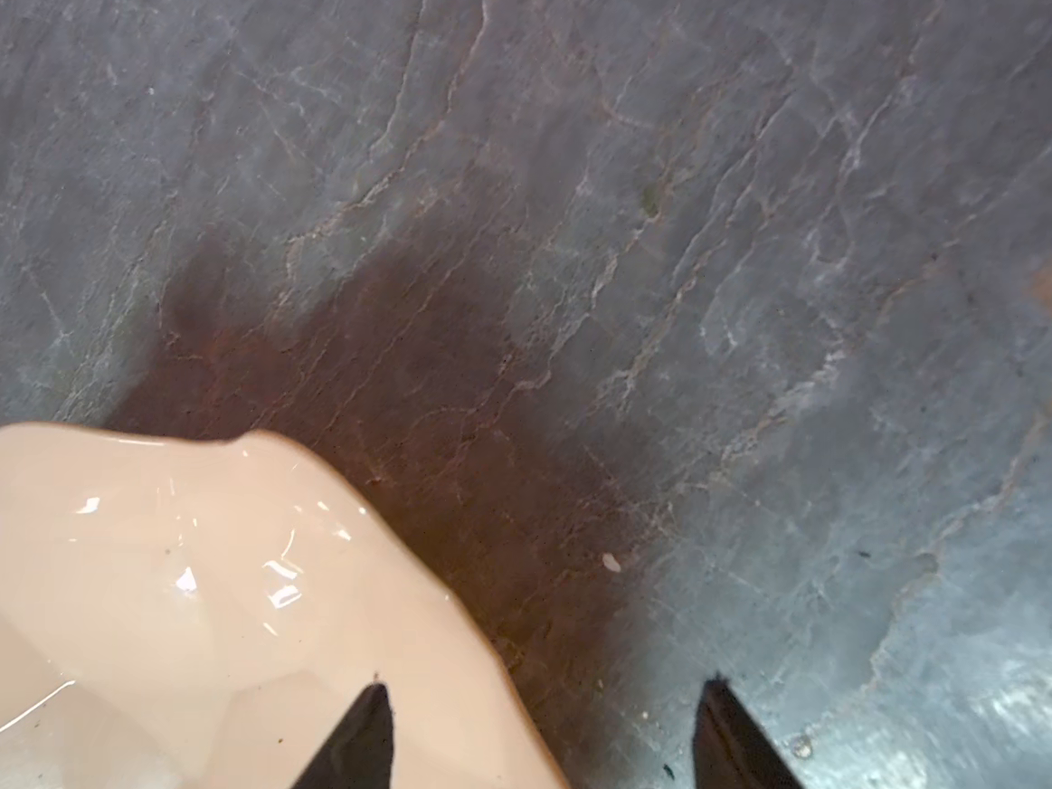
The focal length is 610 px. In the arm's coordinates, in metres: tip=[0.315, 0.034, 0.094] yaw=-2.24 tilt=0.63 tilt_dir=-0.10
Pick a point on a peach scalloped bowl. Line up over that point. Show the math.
Peach scalloped bowl: pixel (97, 702)
Spot straight below the gripper: (639, 581)
Gap right in the image ~ -0.181 m
Gap up in the image ~ -0.048 m
Image right, in the arm's axes = (cos(yaw), sin(yaw)) = (cos(-2.24), sin(-2.24)) = (-0.620, -0.784)
Image up, in the arm's axes = (-sin(yaw), cos(yaw)) = (0.784, -0.620)
Move = gap right * image right + gap up * image up = -0.181 * (-0.620, -0.784) + (-0.048) * (0.784, -0.620) = (0.075, 0.172) m
Target = tip + move = (0.315, 0.034) + (0.075, 0.172) = (0.390, 0.206) m
Distance to move = sqrt(0.075**2 + 0.172**2) = 0.188 m
Already lined up (within 0.02 m)? 0.188 >= 0.02, so no
